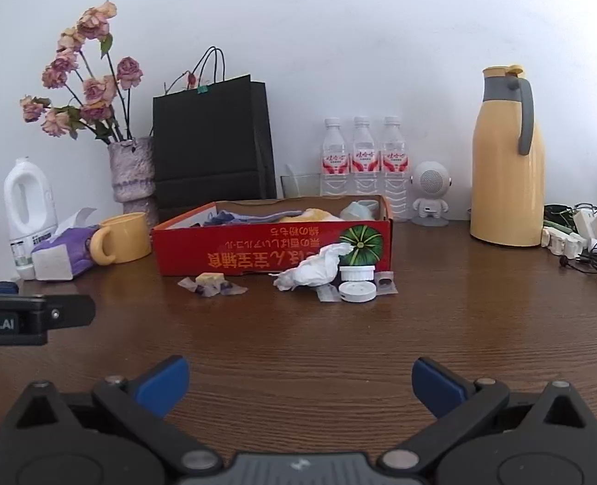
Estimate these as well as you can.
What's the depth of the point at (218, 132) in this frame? 67.3 centimetres
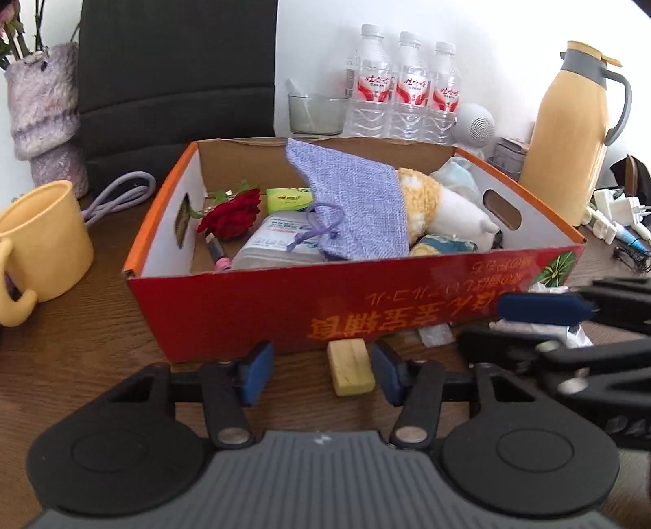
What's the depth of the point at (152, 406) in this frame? 6.5 centimetres
